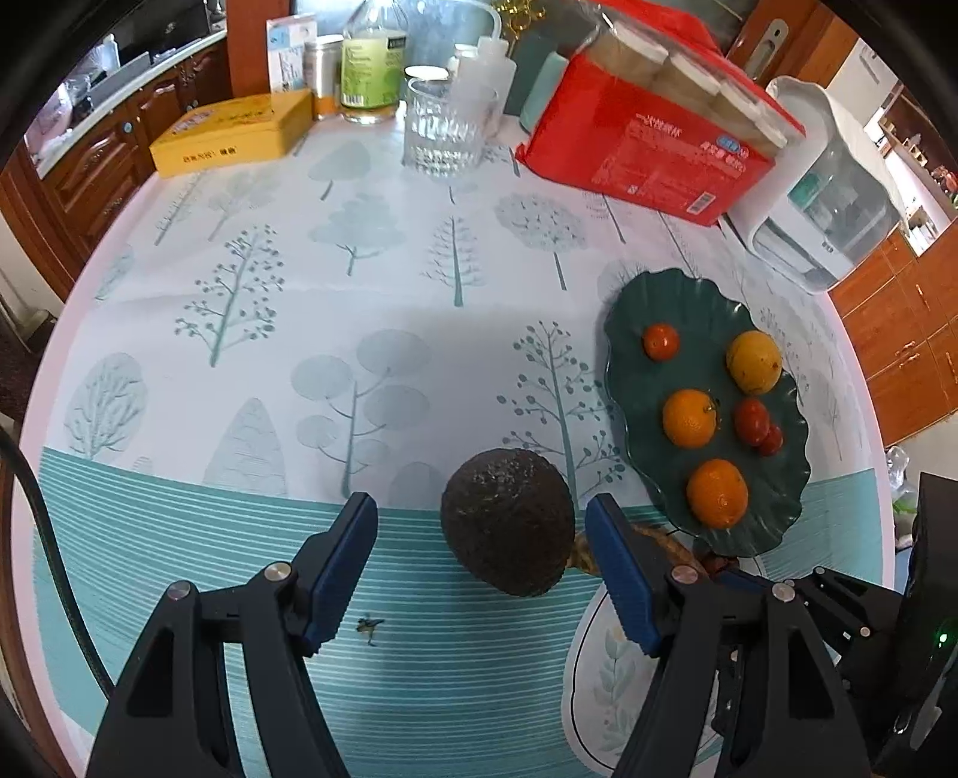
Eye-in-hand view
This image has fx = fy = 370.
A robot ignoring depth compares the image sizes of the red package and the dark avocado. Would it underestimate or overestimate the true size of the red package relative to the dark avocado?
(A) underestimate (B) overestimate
(A) underestimate
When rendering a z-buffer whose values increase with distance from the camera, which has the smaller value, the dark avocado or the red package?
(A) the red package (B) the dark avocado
(B) the dark avocado
